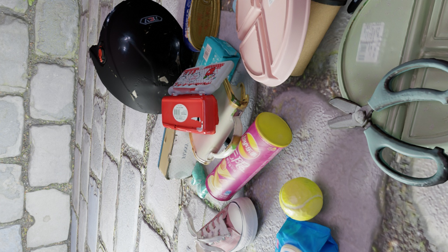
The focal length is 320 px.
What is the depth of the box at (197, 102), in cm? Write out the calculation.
Opposite edges: (210, 64), (210, 134)
Real size across the line of sight ≈ 14.5 cm
Apparent size = 134 − 64 = 70 px
Distance from the camera = focal length × real size / apparent size = 320 × 14.5 / 70 = 66.3 cm
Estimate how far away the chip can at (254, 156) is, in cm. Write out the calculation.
Opposite edges: (209, 193), (283, 119)
Real size across the line of sight ≈ 19.8 cm
Apparent size = √((283 − 209)² + (193 − 119)²) = 105 px
Distance from the camera = focal length × real size / apparent size = 320 × 19.8 / 105 = 60.3 cm
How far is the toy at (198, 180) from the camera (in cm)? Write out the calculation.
Opposite edges: (197, 161), (200, 198)
Real size across the line of sight ≈ 9.0 cm
Apparent size = √((200 − 197)² + (198 − 161)²) = 37 px
Distance from the camera = focal length × real size / apparent size = 320 × 9.0 / 37 = 77.8 cm
